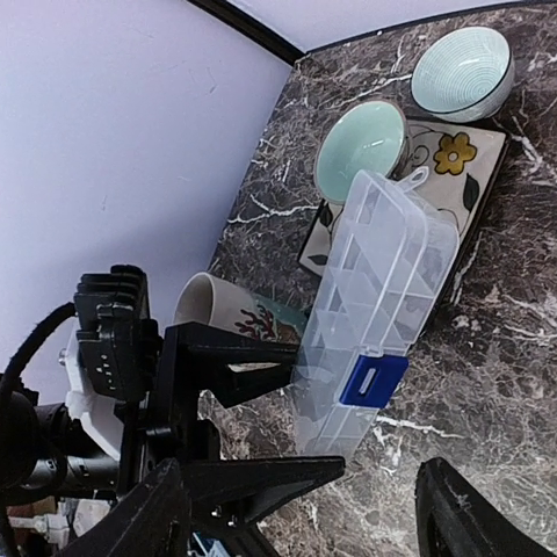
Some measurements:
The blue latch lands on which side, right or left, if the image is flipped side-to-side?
Left.
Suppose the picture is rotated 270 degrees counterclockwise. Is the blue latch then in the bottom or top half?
Bottom.
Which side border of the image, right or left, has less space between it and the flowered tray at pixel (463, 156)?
Right.
